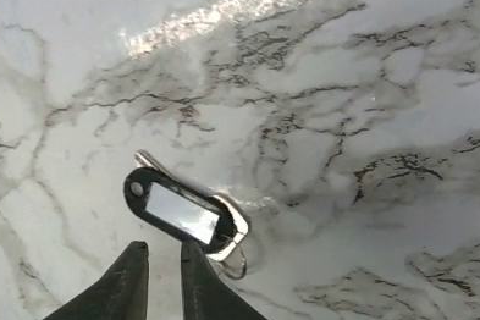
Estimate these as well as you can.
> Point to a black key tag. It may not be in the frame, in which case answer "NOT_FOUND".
(177,214)
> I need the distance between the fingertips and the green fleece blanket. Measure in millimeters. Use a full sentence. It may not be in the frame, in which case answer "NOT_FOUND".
NOT_FOUND
